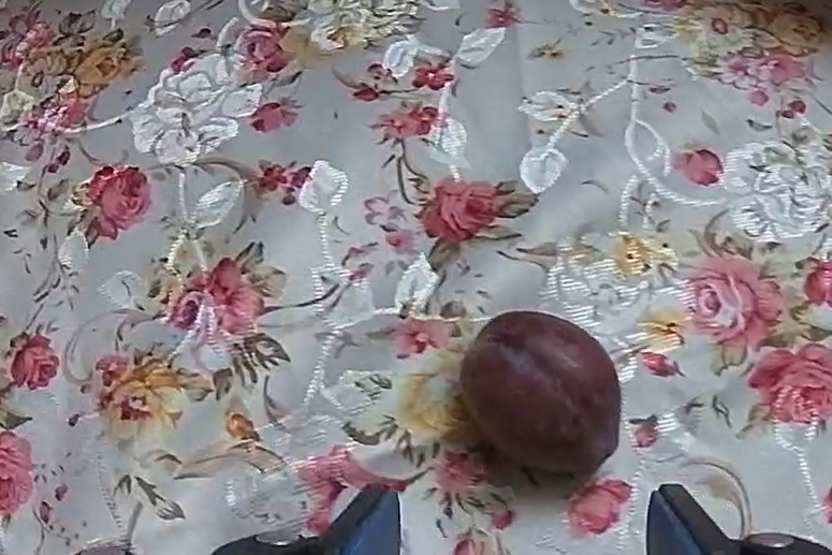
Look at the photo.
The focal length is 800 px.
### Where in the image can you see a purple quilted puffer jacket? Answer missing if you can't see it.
missing

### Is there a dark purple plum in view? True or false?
True

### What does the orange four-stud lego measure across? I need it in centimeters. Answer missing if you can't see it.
missing

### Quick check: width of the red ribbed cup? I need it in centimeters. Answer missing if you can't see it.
missing

